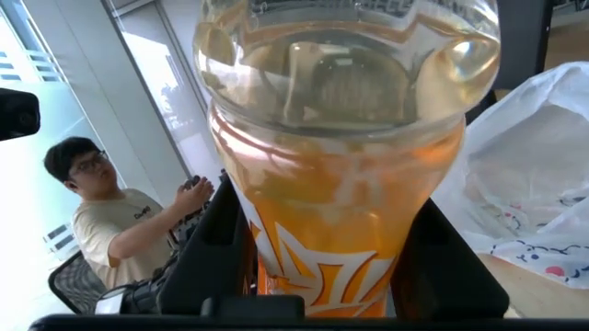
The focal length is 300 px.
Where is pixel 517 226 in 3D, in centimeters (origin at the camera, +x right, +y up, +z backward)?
(27.2, -7.1, -36.5)

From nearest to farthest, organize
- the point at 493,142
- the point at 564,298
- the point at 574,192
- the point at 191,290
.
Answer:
the point at 191,290, the point at 564,298, the point at 574,192, the point at 493,142

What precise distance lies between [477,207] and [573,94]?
7.10 inches

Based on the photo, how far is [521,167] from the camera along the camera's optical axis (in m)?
0.45

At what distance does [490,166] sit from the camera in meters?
0.47

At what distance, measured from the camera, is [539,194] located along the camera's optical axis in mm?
401

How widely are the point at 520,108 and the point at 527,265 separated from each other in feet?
0.84

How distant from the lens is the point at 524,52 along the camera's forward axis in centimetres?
52.2

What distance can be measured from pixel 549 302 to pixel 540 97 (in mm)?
289

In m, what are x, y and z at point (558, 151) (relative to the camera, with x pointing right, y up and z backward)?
(0.388, 0.024, -0.441)

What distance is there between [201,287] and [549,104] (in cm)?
54.4

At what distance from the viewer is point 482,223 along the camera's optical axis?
39.3 cm

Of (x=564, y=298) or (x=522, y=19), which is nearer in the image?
(x=564, y=298)

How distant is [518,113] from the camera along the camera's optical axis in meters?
0.45

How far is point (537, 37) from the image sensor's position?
0.49 m

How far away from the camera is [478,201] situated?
16.94 inches

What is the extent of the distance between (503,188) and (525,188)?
0.03 metres

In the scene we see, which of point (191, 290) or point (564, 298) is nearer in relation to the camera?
point (191, 290)

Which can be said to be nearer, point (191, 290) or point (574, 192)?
point (191, 290)

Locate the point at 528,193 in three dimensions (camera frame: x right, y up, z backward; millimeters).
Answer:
(321, -35, -411)

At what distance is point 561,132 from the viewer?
0.44 metres

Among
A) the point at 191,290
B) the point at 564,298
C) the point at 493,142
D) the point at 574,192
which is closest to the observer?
the point at 191,290

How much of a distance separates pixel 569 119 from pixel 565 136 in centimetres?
2.6
